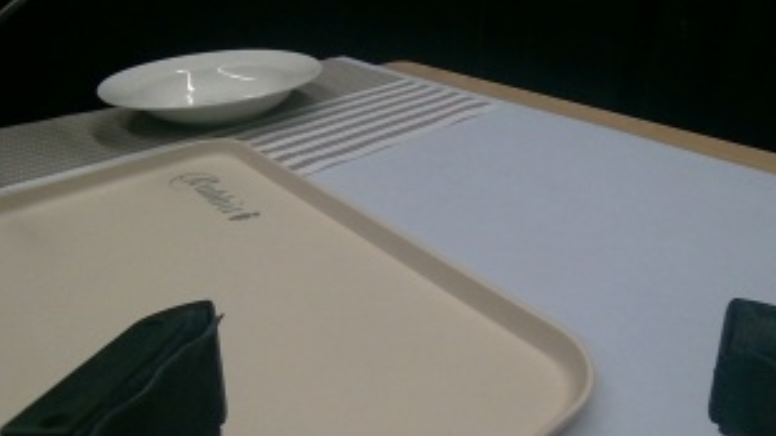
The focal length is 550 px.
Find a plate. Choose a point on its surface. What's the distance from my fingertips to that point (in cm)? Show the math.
Where the fingertips would meet: at (460, 317), depth ≈ 11.2 cm
Plate: at (214, 88), depth ≈ 58.1 cm
Forward = object depth − fingertip depth = 58.1 − 11.2 = 46.9 cm
Right of the fingertips ≈ -22.6 cm
Down from the fingertips ≈ -21.6 cm
Straight-line distance = √(forward² + right² + down²) = √(46.9² + (-22.6)² + (-21.6)²) = 56.4 cm
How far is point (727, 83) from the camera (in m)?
1.36
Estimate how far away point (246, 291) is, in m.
0.29
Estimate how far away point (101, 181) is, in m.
0.41
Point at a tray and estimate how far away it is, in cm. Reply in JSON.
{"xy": [404, 382], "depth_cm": 23.7}
